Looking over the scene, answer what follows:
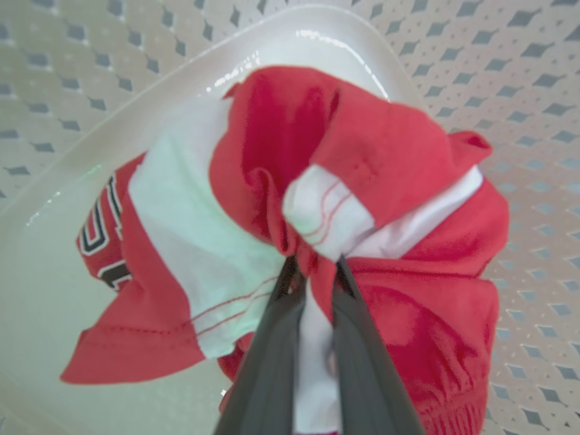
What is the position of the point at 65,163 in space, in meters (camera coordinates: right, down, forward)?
(-0.100, -0.024, 0.135)

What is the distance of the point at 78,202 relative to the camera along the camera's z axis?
0.471 ft

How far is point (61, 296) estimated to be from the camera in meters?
0.151

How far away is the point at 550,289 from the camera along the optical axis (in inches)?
5.19

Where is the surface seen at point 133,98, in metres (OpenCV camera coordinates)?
(-0.070, -0.053, 0.135)

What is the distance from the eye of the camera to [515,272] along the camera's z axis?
14.7 cm

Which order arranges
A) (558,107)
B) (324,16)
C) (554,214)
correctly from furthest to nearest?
(324,16)
(554,214)
(558,107)

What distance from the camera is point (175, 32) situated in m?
0.117

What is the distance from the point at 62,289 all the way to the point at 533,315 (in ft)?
0.790

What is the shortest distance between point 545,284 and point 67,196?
9.27 inches

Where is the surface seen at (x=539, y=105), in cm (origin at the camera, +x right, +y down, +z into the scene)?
(9.8, -4.4, 10.8)

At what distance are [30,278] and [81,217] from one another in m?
0.040

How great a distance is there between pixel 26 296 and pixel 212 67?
145 mm

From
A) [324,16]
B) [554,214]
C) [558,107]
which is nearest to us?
[558,107]

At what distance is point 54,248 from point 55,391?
2.97 inches

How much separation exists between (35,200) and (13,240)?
0.022 m

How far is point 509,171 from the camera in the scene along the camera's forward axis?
134 mm

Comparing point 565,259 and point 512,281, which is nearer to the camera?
point 565,259

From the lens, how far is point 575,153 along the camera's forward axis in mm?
106

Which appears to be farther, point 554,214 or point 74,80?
point 554,214

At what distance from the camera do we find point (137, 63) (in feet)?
0.385

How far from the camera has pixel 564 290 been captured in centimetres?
12.6

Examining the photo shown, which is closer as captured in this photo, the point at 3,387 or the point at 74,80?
the point at 74,80
